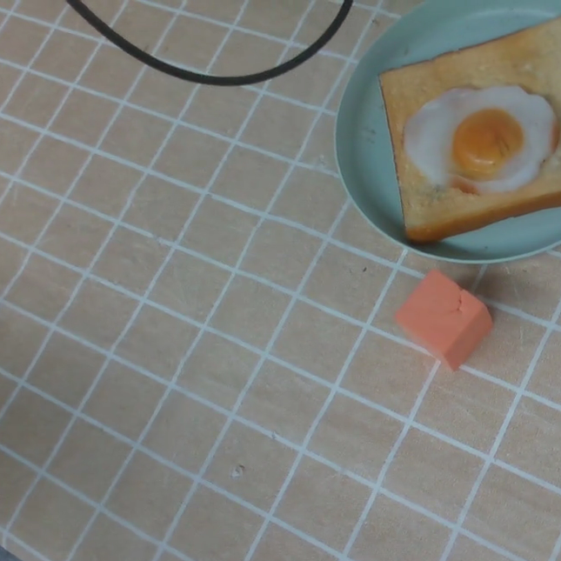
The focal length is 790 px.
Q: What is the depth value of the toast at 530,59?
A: 18.0 inches
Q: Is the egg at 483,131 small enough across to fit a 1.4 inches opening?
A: No
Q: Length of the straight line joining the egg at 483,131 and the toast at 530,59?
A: 2.2 inches
